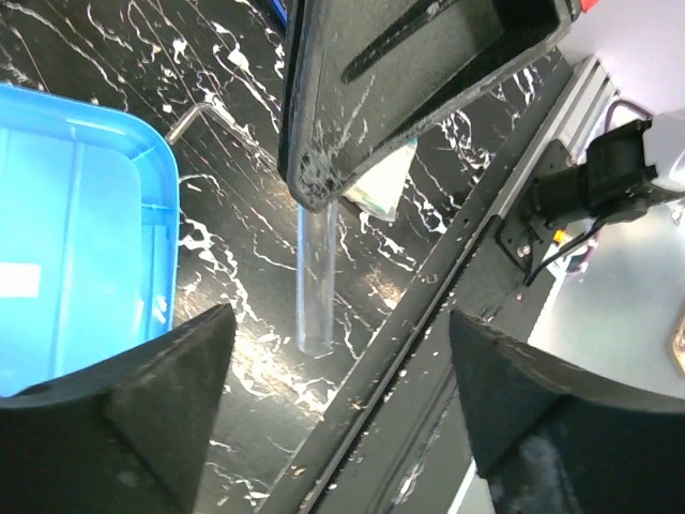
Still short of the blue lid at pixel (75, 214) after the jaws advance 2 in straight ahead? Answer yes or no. Yes.
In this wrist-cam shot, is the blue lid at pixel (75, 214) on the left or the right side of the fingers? Left.
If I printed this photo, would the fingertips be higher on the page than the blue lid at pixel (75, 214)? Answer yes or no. No.
